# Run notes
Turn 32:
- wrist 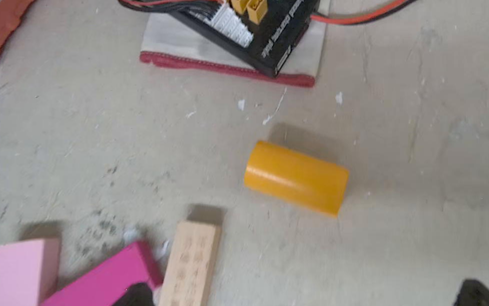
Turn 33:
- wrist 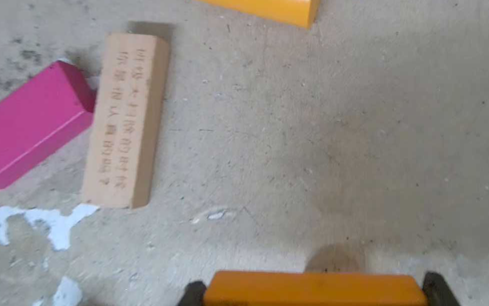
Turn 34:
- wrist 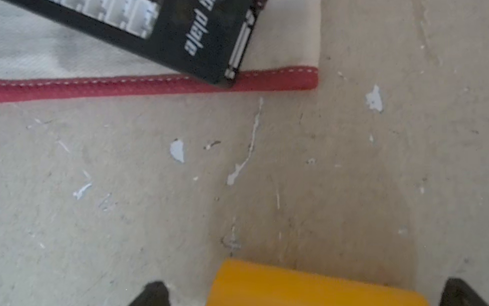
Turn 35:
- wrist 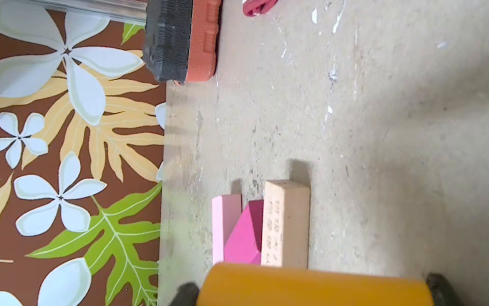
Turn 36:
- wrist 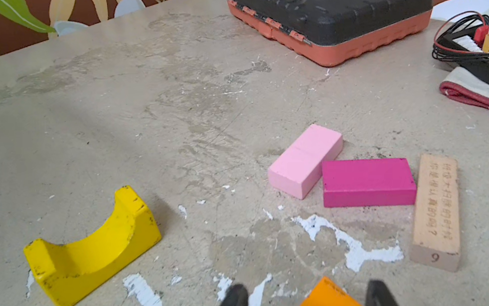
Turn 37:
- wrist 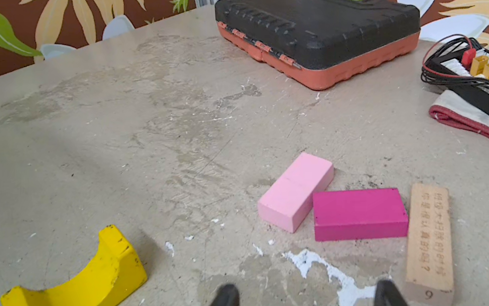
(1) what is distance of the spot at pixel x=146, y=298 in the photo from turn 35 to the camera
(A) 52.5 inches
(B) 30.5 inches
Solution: B
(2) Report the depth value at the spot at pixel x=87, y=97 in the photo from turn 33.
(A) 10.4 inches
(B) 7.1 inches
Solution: B
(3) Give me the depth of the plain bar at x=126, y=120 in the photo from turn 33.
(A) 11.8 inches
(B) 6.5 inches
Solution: B
